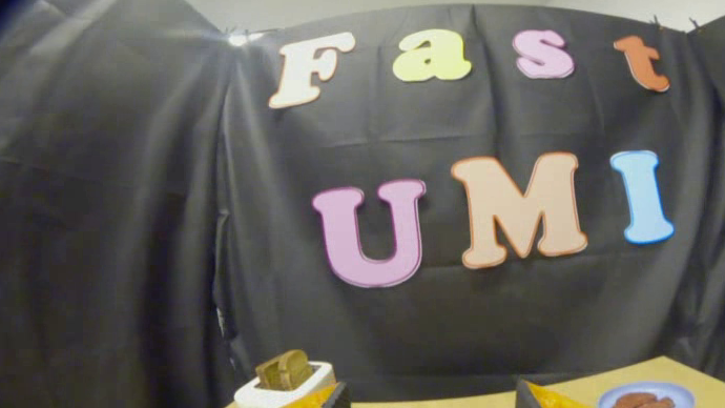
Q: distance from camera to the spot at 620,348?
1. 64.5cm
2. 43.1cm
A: 1
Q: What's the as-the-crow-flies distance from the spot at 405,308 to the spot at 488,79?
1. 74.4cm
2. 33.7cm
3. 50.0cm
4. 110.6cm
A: 1
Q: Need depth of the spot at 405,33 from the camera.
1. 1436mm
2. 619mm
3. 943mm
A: 3
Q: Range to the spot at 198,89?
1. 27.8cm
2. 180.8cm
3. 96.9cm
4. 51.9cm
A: 3
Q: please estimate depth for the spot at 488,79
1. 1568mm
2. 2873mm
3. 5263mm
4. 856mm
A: 4
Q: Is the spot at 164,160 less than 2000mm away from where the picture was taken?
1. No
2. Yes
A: 2
